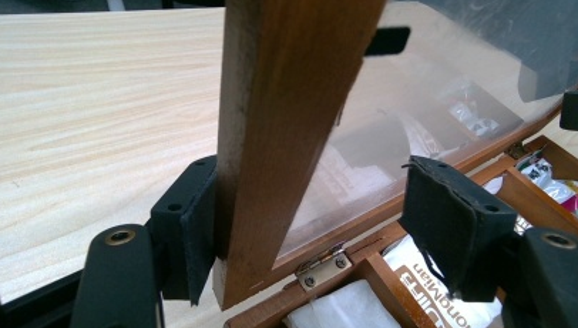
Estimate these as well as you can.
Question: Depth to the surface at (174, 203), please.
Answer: 7.1 cm

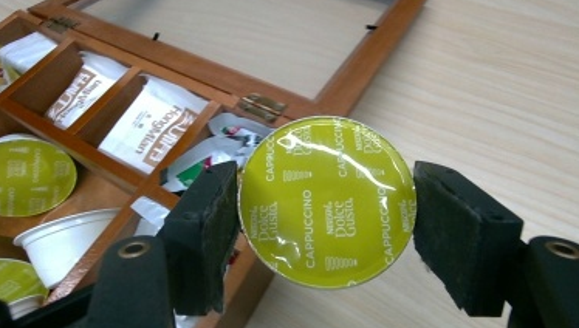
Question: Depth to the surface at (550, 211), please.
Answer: 19.1 cm

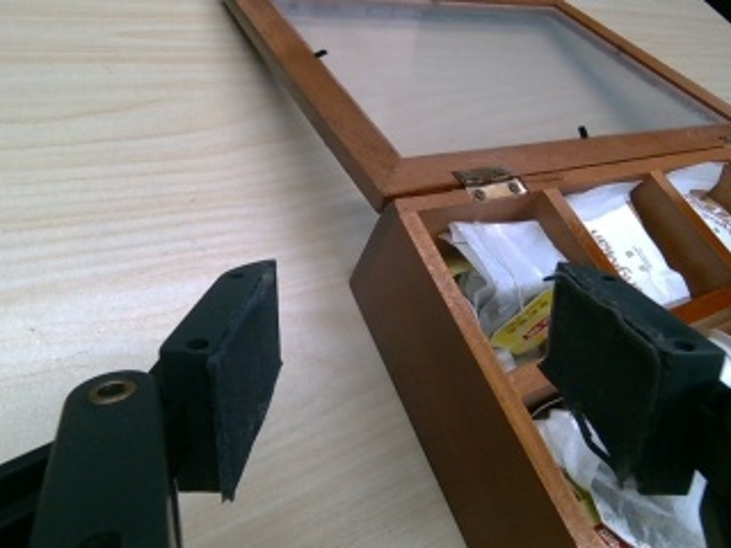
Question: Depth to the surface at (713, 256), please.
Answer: 19.1 cm

